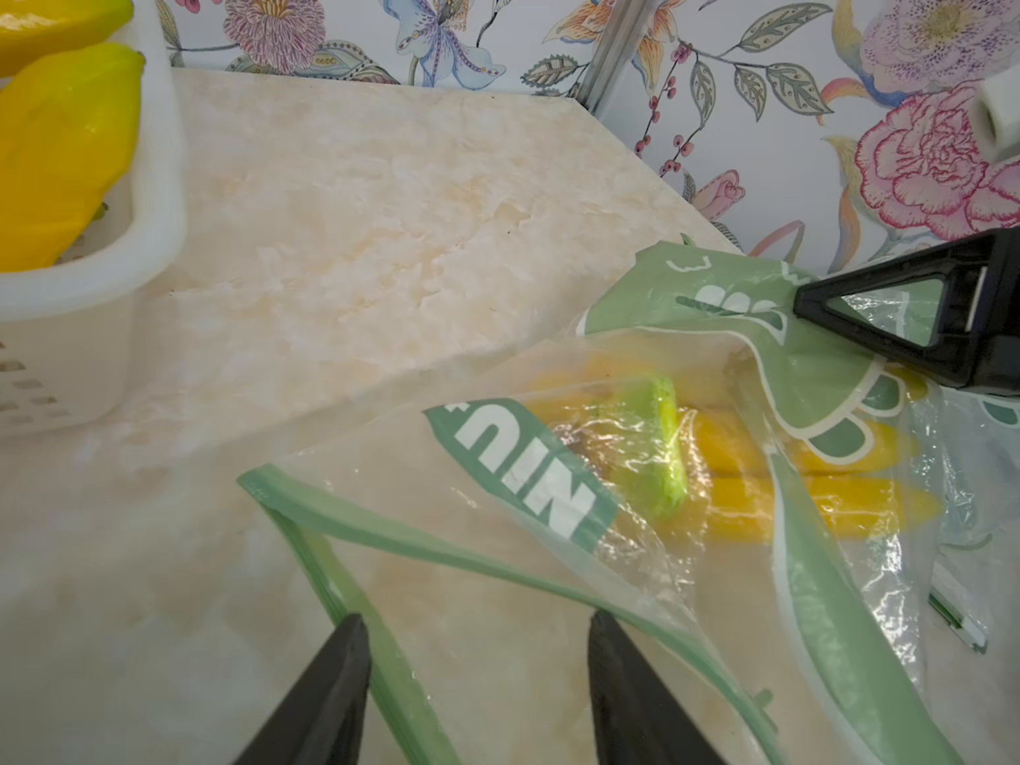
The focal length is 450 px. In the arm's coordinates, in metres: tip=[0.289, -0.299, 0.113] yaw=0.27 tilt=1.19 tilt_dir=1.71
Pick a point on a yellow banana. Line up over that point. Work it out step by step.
Yellow banana: at (6, 197)
Where the gripper would land: (394, 703)
Error right in the image ≈ -0.139 m
Error up in the image ≈ 0.094 m
Image right, in the arm's axes = (cos(yaw), sin(yaw)) = (cos(0.27), sin(0.27)) = (0.964, 0.267)
Image up, in the arm's axes = (-sin(yaw), cos(yaw)) = (-0.267, 0.964)
Move = error right * image right + error up * image up = -0.139 * (0.964, 0.267) + 0.094 * (-0.267, 0.964) = (-0.159, 0.054) m
New position = tip + move = (0.289, -0.299) + (-0.159, 0.054) = (0.130, -0.245) m
Distance to move = sqrt((-0.159)^2 + 0.054^2) = 0.168 m
Already lined up (within 0.02 m)? 0.168 >= 0.02, so no
